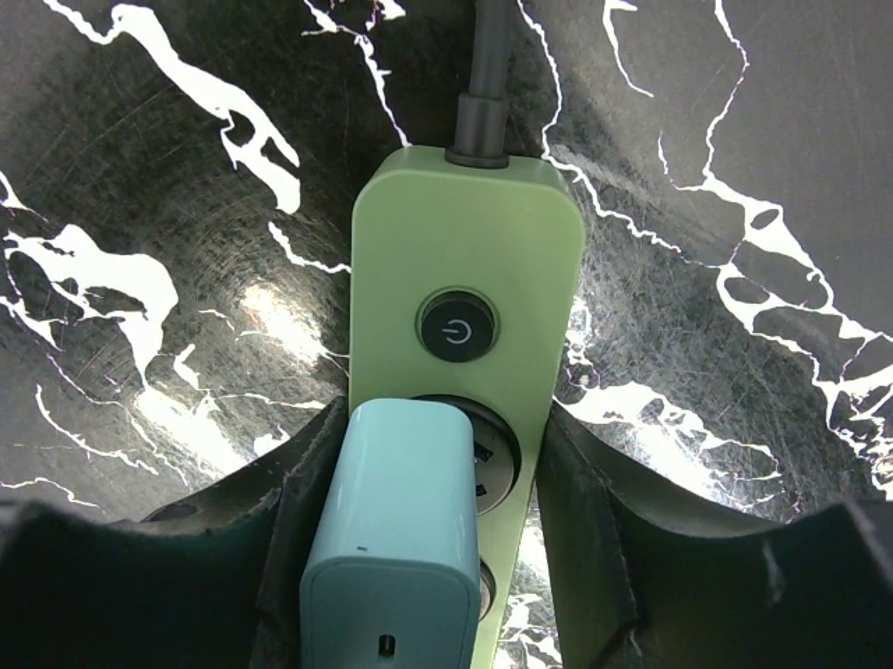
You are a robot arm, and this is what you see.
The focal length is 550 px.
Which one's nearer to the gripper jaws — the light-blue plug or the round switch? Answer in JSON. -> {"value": "round switch"}
